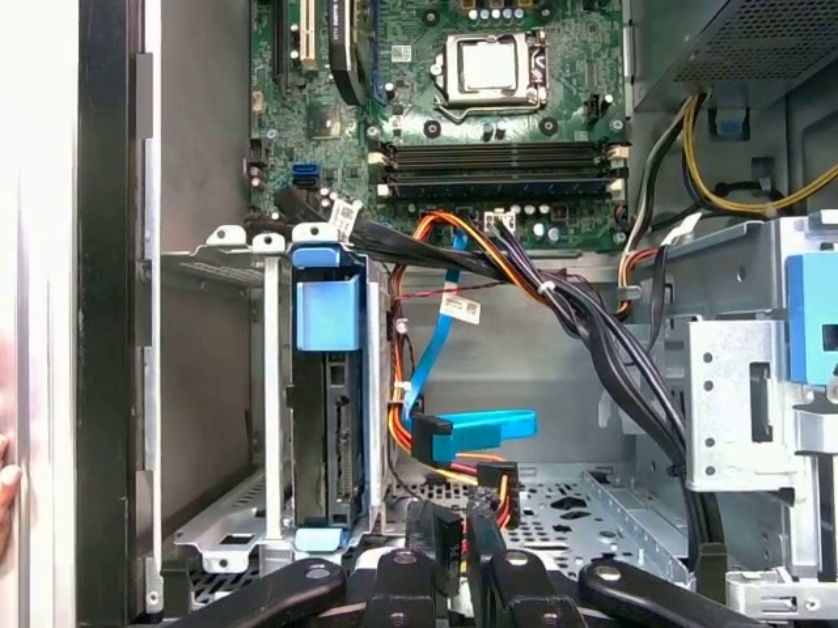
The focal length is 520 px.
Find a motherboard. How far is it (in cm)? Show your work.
Pixel: (478, 110)
Edges: (252, 125), (626, 125)
Size in the image = 626 - 252 = 374 px
True size ≈ 24.2 cm
Depth = focal length × true size / size in the image = 520 × 24.2 / 374 = 33.6 cm
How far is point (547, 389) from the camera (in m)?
0.35
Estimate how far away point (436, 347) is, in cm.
28.7
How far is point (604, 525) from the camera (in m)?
0.26
